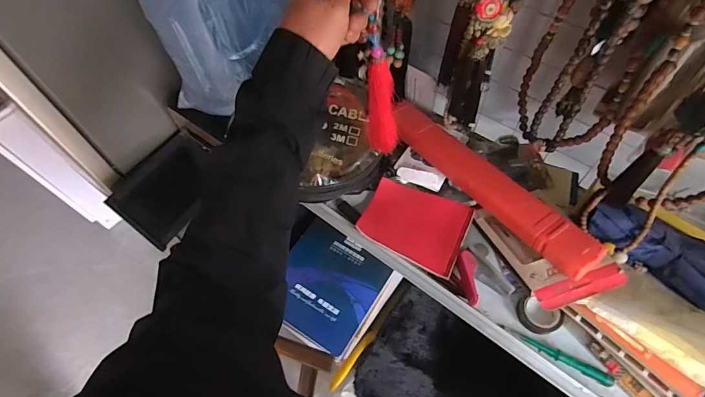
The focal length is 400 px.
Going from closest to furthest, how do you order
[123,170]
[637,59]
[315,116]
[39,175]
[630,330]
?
[315,116] → [637,59] → [630,330] → [123,170] → [39,175]

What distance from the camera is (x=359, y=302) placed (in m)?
1.151

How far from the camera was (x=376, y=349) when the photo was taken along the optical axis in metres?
1.158

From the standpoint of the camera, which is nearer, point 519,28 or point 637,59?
point 637,59

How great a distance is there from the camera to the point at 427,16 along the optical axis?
2.274 feet

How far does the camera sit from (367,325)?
3.987 ft

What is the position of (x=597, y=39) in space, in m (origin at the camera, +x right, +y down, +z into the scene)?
(0.292, -0.190, 0.472)

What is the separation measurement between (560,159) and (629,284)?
0.265 meters

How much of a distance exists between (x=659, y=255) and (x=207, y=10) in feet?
2.675

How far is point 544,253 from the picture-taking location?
557 millimetres

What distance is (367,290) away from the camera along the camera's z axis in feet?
3.844

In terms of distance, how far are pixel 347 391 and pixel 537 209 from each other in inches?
33.87

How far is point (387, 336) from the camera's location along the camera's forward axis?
1.171 m

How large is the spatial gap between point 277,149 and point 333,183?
0.259 m

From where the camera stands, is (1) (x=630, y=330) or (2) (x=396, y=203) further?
(2) (x=396, y=203)

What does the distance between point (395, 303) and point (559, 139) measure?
2.556 ft

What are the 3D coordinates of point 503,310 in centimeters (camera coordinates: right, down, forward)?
(23.2, 17.2, 61.0)

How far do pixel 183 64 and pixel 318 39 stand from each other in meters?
0.590

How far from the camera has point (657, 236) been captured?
1.819ft

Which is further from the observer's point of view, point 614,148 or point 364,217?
point 364,217

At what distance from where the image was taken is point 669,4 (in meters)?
0.418

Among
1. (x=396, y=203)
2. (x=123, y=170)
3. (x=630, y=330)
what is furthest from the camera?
(x=123, y=170)

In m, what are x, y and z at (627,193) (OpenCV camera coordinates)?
(0.375, -0.008, 0.541)
